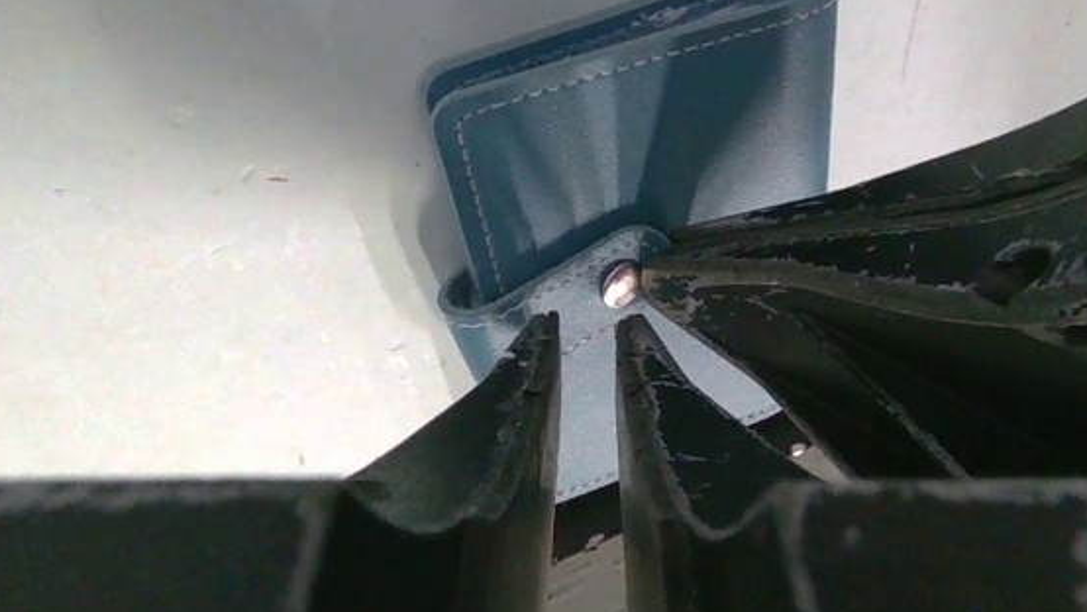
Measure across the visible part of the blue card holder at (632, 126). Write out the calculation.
Physical size ≈ 7.9 cm
Edge pixels: (441, 302), (825, 176)
Size in the image = √((825 − 441)² + (302 − 176)²) = 404 px
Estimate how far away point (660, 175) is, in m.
0.153
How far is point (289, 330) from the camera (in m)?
0.152
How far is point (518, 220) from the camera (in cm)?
14.8
